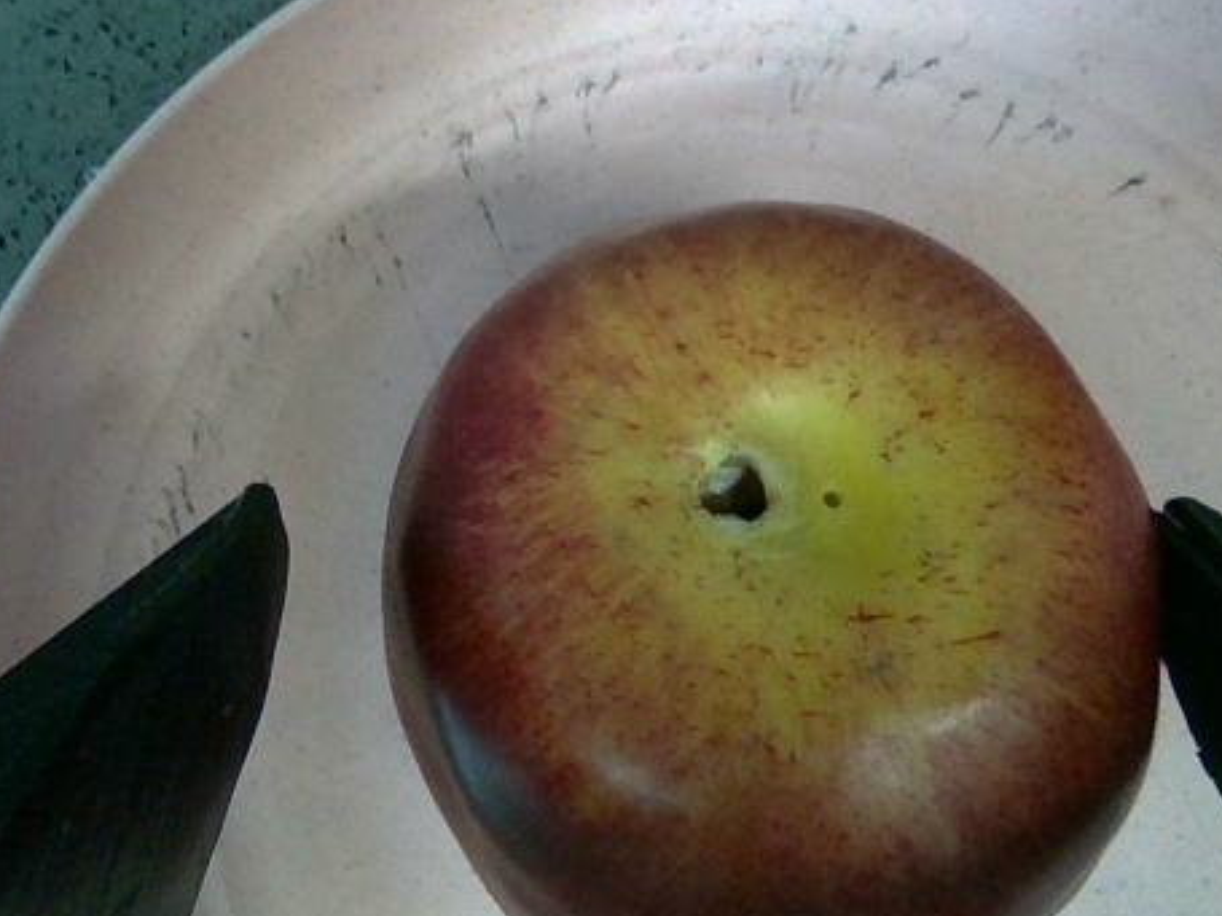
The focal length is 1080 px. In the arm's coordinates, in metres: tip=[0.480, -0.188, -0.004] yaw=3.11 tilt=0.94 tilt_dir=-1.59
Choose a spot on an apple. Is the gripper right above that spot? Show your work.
Apple: at (769, 538)
Going straight down, the gripper lands at: (704, 531)
Error right in the picture ≈ 0.003 m
Error up in the picture ≈ -0.005 m
Picture right, in the arm's axes = (cos(yaw), sin(yaw)) = (cos(3.11), sin(3.11)) = (-1.000, 0.032)
Picture up, in the arm's axes = (-sin(yaw), cos(yaw)) = (-0.032, -1.000)
Move = error right × picture right + error up × picture up = 0.003 × (-1.000, 0.032) + (-0.005) × (-0.032, -1.000) = (-0.003, 0.005) m
Goal = tip + move = (0.480, -0.188) + (-0.003, 0.005) = (0.477, -0.183) m
Distance to move = √((-0.003)² + 0.005²) = 0.006 m
Lined up (within 0.02 m)? 0.006 < 0.02, so yes
